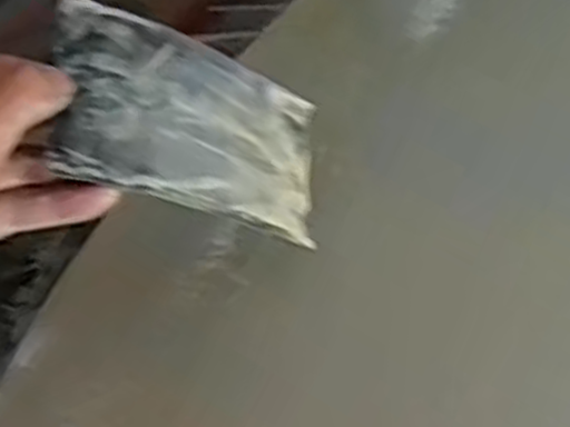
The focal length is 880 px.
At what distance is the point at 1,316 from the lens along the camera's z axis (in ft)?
1.71

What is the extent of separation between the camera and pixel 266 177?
1.321 ft

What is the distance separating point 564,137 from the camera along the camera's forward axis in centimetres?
58.2

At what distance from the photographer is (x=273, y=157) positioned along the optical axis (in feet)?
1.35

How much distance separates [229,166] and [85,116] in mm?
72

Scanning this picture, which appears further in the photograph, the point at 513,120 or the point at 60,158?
the point at 513,120

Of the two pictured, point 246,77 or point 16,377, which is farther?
point 16,377

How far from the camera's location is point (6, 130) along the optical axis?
11.80 inches

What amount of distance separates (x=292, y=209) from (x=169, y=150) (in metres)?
0.08

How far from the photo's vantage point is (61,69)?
0.34 metres

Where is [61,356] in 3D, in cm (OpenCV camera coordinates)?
(-13.6, 8.8, 55.9)

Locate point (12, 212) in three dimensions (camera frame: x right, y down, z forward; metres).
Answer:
(-0.101, 0.000, 0.341)

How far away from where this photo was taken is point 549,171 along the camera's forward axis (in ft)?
1.91

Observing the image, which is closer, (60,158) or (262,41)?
(60,158)

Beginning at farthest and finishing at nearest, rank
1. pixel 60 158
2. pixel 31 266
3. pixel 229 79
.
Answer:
pixel 31 266
pixel 229 79
pixel 60 158

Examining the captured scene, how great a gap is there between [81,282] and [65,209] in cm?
22.2

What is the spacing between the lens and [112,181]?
0.34 metres

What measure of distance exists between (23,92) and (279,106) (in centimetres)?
14.8

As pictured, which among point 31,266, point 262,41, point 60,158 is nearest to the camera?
point 60,158

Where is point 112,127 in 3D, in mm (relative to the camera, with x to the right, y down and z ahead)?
(-65, -33, 341)

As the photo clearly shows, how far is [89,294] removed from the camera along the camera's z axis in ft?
1.82

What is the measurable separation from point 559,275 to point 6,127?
1.311 feet

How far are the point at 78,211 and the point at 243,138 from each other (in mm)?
87
